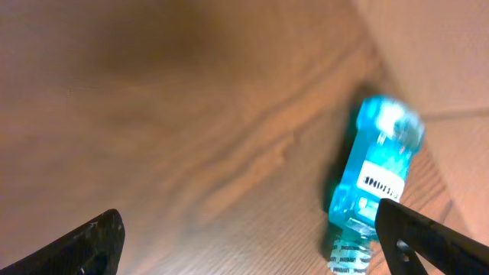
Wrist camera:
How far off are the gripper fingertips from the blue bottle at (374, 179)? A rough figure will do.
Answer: Around 7 inches, I'd say.
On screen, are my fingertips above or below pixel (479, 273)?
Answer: The fingertips appear above pixel (479, 273) in the photo.
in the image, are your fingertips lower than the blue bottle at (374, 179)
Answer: Yes.
